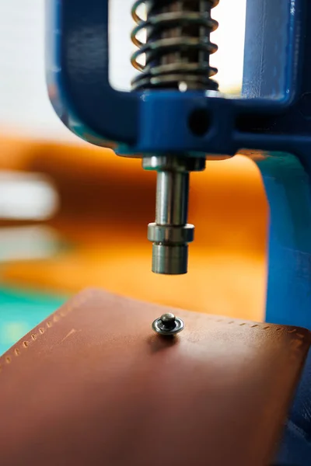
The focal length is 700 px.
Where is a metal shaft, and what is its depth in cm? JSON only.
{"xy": [171, 213], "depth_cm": 21.7}
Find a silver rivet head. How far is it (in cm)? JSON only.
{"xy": [168, 325], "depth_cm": 25.5}
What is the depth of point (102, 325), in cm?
26.1
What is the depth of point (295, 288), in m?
0.25
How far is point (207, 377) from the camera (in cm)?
22.2
